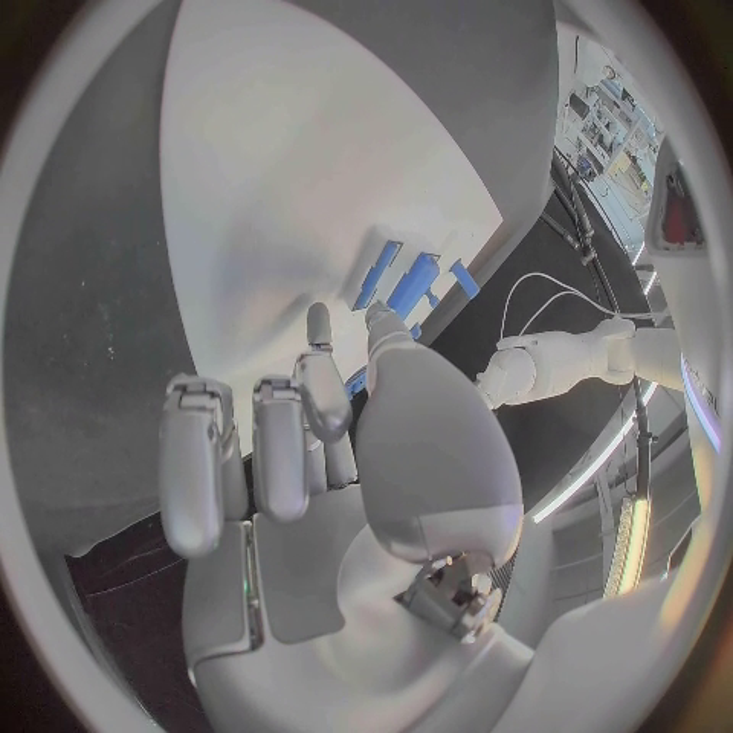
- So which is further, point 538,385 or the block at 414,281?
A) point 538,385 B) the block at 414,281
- A
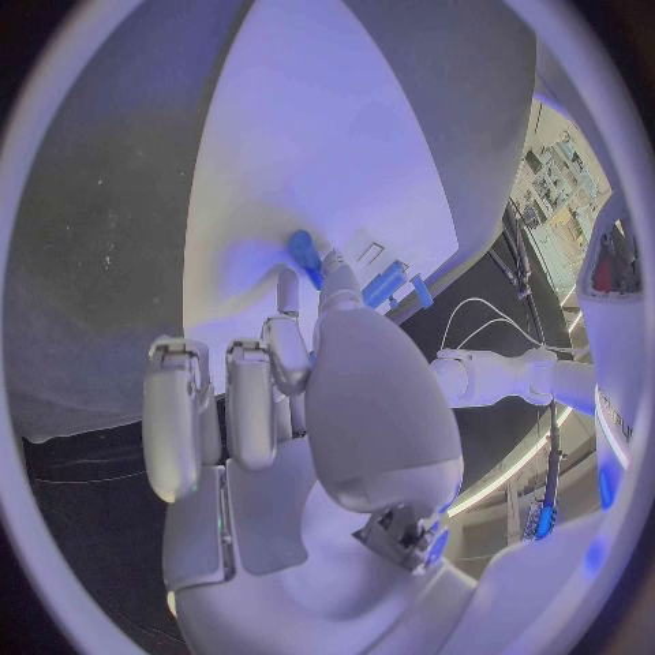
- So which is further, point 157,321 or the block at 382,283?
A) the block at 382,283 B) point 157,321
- A
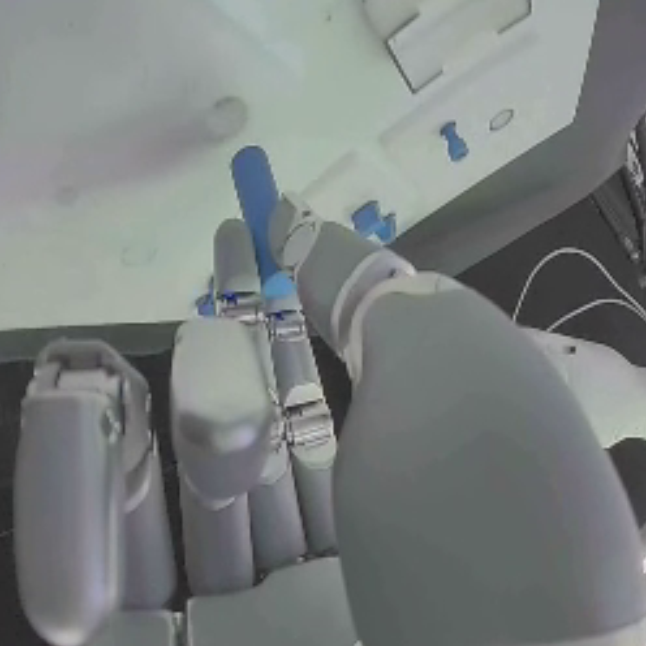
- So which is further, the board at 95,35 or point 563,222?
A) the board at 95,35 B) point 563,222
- B
